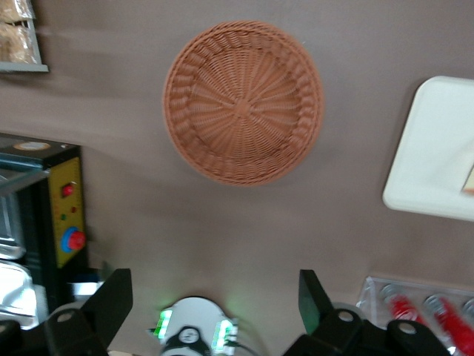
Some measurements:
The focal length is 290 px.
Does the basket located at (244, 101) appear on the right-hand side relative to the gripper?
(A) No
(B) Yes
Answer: (B)
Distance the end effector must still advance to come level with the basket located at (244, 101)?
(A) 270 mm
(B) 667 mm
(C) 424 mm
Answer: (C)
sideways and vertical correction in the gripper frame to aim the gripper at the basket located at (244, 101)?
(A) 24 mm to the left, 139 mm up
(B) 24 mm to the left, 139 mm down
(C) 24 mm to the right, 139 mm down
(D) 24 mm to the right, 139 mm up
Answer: (D)
